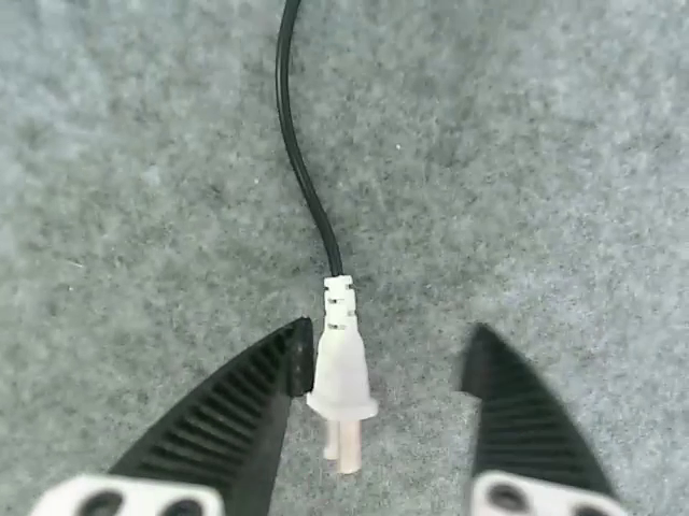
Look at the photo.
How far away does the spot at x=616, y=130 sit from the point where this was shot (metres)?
0.152 metres
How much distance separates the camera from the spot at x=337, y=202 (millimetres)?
141 millimetres
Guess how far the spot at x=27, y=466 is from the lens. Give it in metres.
0.138 metres
